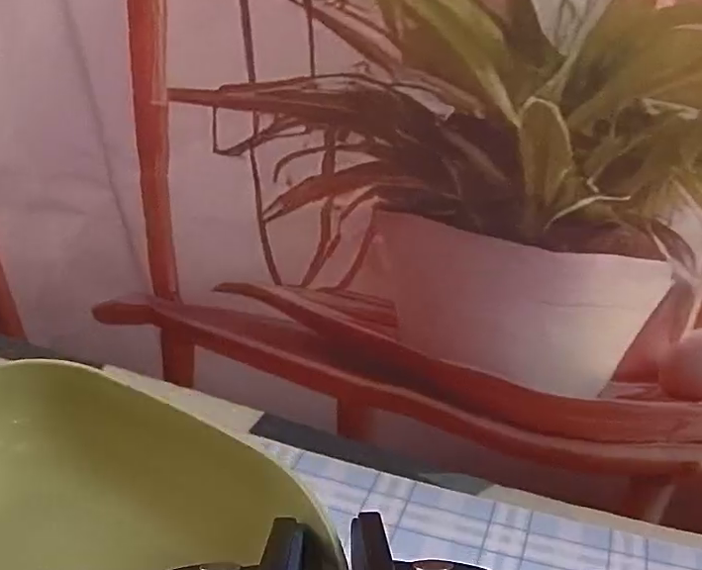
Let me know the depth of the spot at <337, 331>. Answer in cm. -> Maybe 41.0 cm.
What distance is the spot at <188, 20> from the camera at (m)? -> I'd say 0.324 m.
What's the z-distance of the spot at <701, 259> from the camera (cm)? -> Looks like 31.5 cm.
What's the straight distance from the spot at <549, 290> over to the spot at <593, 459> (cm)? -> Close to 11.4 cm.
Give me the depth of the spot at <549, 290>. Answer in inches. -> Roughly 13.7 in from the viewpoint.
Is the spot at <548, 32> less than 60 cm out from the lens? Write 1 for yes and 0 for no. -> 1
